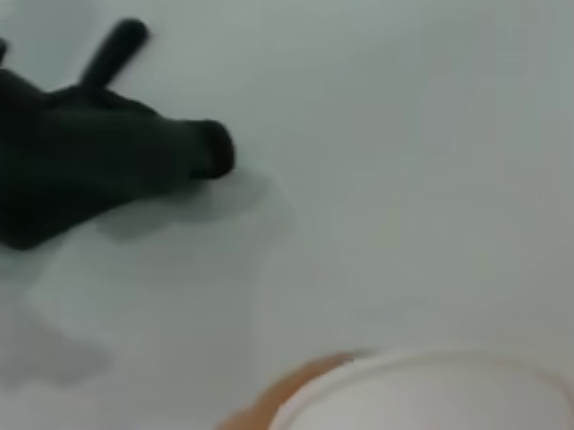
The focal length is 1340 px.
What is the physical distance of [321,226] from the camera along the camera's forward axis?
42.6 cm

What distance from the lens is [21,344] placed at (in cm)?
42.6

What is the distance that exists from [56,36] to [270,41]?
0.097 metres

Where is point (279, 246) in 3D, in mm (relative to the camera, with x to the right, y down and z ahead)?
(-2, 10, 425)

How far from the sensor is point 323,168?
0.445m

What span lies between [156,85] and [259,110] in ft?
0.160

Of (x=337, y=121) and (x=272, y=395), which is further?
(x=337, y=121)

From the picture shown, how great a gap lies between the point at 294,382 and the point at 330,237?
55mm

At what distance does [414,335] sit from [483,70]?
0.374ft

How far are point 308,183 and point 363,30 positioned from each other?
79 mm

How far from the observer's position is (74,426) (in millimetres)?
397

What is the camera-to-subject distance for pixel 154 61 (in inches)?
20.20

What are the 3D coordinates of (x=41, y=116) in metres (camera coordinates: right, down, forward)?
(-0.080, -0.032, 0.432)

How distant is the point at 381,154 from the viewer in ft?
1.451

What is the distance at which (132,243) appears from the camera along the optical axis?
444 mm

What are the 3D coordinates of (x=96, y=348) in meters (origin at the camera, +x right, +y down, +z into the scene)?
(-0.059, 0.041, 0.416)

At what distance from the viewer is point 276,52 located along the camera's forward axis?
0.496 meters

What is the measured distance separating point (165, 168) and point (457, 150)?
9.4 cm

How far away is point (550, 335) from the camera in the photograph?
0.375 m
